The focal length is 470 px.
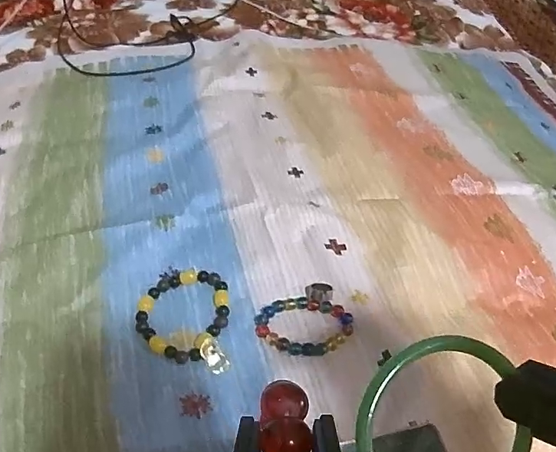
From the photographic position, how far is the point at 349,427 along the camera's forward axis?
0.946 ft

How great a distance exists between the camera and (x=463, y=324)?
35.9cm

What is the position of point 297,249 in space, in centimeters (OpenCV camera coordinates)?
(1.6, 2.0, 40.0)

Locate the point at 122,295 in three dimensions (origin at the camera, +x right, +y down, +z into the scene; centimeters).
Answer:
(-12.2, 5.2, 35.3)

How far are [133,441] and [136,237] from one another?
0.605 ft

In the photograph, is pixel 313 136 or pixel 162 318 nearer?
pixel 162 318

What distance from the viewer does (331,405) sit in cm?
29.9

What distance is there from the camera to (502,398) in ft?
0.51

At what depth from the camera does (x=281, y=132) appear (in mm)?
535

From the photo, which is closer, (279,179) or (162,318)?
(162,318)

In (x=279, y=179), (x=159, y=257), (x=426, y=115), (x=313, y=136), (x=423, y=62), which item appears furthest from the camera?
(x=423, y=62)

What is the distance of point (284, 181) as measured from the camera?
0.47m

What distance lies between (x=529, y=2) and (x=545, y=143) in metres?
0.60

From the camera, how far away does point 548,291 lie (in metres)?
0.40

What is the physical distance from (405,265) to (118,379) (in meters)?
0.25

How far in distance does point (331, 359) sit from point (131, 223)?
21.4 cm

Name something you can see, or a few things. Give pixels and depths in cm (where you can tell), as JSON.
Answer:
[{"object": "yellow-and-black bracelet", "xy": [222, 299]}, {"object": "striped cloth", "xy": [431, 211], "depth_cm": 45.5}, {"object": "red bead bracelet", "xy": [287, 441]}, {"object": "bangle", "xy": [373, 403]}]

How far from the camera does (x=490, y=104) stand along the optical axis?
0.68 m
